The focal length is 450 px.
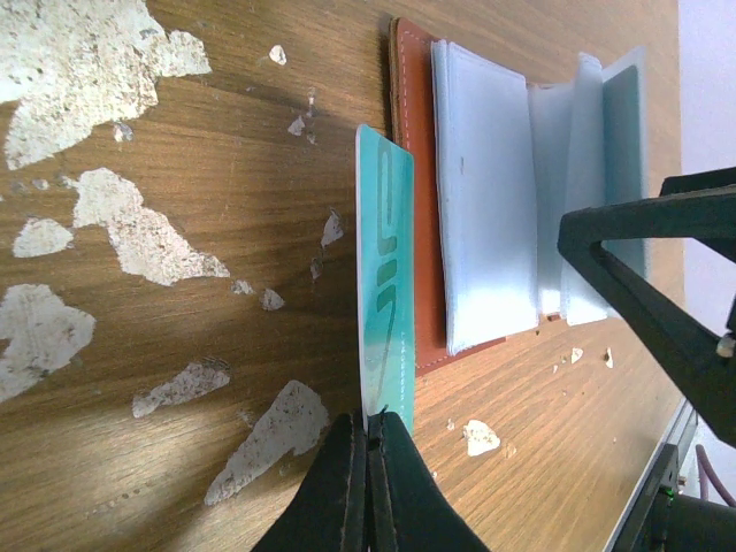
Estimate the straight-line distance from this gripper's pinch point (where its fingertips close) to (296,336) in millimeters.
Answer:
29

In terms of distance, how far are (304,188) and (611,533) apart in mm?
332

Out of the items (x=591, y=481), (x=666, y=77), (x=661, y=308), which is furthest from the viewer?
(x=666, y=77)

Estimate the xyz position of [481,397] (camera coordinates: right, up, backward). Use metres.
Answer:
(0.044, -0.044, -0.172)

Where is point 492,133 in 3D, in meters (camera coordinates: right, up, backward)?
(0.043, 0.050, -0.155)

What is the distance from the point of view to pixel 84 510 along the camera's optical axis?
2.91 inches

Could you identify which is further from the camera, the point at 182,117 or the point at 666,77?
the point at 666,77

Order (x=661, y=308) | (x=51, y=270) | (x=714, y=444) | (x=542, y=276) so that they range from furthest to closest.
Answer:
(x=714, y=444), (x=542, y=276), (x=661, y=308), (x=51, y=270)

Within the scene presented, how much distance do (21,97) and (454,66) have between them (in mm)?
112

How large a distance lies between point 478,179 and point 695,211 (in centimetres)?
6.1

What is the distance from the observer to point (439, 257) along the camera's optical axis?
14.1 centimetres

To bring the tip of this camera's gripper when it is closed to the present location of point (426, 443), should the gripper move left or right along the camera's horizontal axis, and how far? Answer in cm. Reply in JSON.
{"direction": "right", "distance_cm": 1.8}

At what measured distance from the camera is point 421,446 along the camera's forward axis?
14.3 cm

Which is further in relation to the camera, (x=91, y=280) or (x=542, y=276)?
(x=542, y=276)

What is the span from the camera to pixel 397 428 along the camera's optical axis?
0.083m

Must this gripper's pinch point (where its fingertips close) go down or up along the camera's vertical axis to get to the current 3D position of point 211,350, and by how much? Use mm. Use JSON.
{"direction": "up", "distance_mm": 20}

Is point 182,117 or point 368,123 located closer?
point 182,117

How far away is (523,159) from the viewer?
171 millimetres

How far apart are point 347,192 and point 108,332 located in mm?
66

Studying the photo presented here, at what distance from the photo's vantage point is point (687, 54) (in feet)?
1.811

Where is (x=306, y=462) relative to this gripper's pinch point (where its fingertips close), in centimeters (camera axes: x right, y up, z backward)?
(-1.5, -1.0, -1.3)

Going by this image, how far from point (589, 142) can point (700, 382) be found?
94 mm

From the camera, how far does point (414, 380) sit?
141 mm

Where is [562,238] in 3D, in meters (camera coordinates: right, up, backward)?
(0.067, 0.014, -0.154)

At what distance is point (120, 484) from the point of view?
7.8 cm

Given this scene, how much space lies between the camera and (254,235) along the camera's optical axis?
0.322 feet

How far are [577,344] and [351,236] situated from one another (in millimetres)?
189
